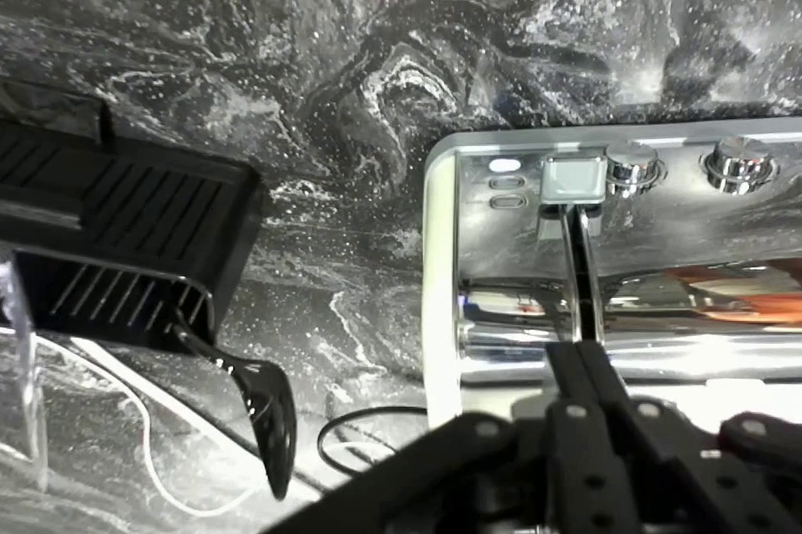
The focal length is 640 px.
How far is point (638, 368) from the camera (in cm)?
27.6
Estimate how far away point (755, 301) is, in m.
0.28
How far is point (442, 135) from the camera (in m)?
0.37
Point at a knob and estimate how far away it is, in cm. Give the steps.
Location: (739, 163)
Edge pixels: (732, 137), (746, 192)
Size in the image = sqrt((746 - 732)**2 + (192 - 137)**2) = 57 px
True size ~ 3.0 cm
Depth = focal length * true size / size in the image = 640 * 3.0 / 57 = 33.7 cm
